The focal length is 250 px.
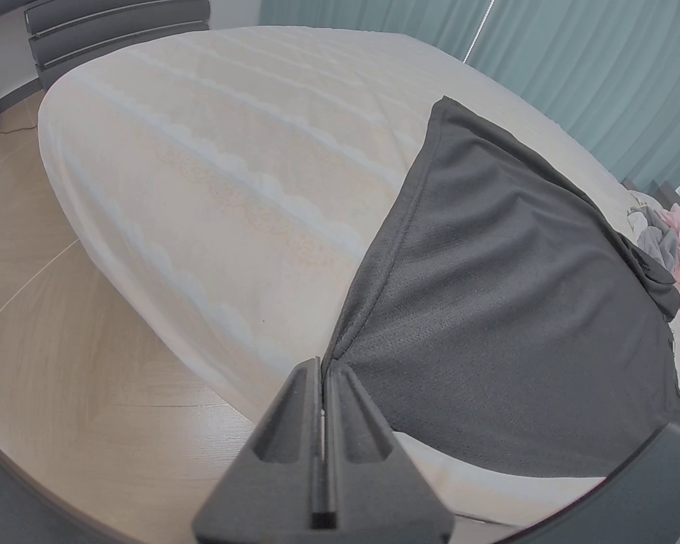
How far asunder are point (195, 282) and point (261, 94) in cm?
18.9

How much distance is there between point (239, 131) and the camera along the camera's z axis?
0.159 m

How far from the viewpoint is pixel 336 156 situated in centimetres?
17.4

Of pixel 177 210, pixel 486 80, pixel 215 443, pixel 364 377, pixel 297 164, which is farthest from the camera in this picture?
pixel 486 80

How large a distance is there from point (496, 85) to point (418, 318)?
1.165 metres

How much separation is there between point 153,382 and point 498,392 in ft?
1.782

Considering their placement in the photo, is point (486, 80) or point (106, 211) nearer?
point (106, 211)

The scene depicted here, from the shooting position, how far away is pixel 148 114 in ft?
0.475

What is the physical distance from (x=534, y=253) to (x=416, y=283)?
0.122m

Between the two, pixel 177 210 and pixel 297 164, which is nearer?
pixel 177 210

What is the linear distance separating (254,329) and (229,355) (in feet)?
0.120

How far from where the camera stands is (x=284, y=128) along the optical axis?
0.569ft

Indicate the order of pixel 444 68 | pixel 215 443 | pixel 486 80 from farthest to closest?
pixel 486 80 > pixel 444 68 > pixel 215 443

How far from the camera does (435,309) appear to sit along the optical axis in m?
0.124

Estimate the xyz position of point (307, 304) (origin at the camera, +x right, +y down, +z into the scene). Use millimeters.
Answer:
(-15, 16, 120)

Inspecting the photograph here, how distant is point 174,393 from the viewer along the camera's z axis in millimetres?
401

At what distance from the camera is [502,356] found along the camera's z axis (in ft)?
0.396

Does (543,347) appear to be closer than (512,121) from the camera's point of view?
Yes

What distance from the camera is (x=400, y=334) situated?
0.113m

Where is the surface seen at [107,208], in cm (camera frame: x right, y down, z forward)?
(-16.3, -4.0, 12.9)

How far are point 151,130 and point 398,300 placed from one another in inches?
8.16

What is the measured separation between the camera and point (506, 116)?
44.6 cm

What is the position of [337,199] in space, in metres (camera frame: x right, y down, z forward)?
(-0.001, -0.045, 0.153)
